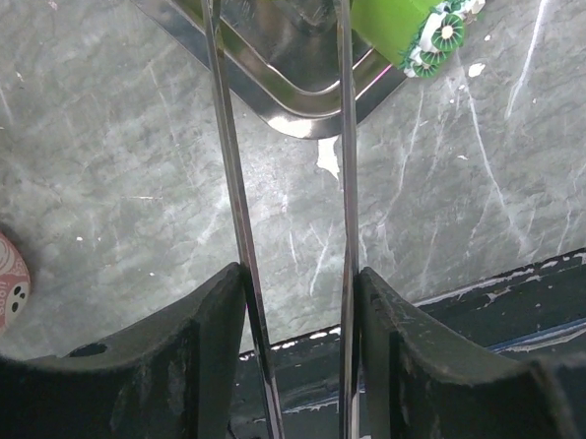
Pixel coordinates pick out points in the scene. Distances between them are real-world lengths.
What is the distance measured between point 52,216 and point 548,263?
0.990 ft

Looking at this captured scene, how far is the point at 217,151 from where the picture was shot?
22.7cm

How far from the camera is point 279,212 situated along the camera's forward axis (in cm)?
24.5

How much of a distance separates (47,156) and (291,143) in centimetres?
12.6

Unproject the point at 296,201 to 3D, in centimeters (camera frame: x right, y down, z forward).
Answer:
(0.3, -1.0, 24.2)

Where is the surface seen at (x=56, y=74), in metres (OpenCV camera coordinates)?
(-0.112, -0.069, 0.207)

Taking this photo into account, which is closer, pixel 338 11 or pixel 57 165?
pixel 338 11

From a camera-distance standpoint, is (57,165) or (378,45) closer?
(378,45)

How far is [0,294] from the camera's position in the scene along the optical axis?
8.91 inches

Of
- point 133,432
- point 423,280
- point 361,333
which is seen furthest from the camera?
point 423,280

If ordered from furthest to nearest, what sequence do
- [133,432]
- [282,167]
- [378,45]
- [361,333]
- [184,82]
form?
[282,167] > [184,82] > [378,45] > [361,333] > [133,432]

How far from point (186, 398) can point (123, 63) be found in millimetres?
173

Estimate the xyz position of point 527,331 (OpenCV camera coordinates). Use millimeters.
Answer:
(168, 80, 292)

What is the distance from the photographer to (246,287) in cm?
14.9

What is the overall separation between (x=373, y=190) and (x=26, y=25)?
0.608ft

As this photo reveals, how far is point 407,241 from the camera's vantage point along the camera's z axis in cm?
25.6

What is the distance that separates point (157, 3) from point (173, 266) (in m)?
0.143

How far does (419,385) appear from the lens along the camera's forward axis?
0.202ft

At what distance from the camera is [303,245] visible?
0.839 feet

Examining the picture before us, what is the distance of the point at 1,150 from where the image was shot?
0.736 ft

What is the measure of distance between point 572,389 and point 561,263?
282 mm

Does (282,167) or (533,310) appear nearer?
(282,167)

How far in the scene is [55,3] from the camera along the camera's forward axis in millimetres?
193
